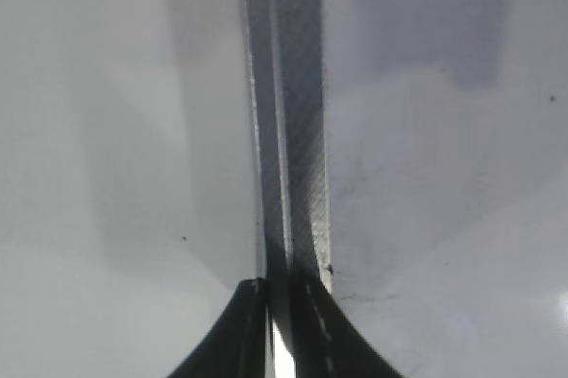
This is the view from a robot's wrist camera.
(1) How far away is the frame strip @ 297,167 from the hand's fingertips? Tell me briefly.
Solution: The distance separating the frame strip @ 297,167 from the fingertips is 4.2 centimetres.
